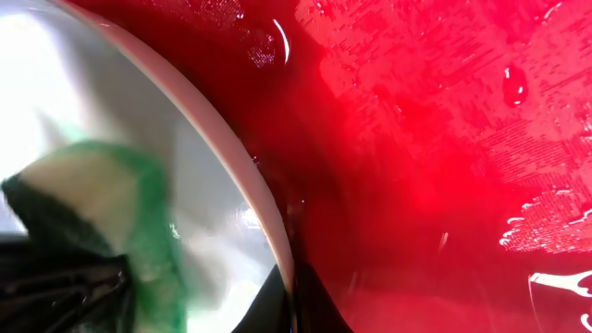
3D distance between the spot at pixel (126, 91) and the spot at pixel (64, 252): 5.3 centimeters.
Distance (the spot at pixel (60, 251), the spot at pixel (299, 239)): 7.3 centimeters.
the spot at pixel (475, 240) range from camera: 7.5 centimeters.
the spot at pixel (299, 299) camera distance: 7.6 centimeters.
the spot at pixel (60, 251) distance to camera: 9.1 centimeters.
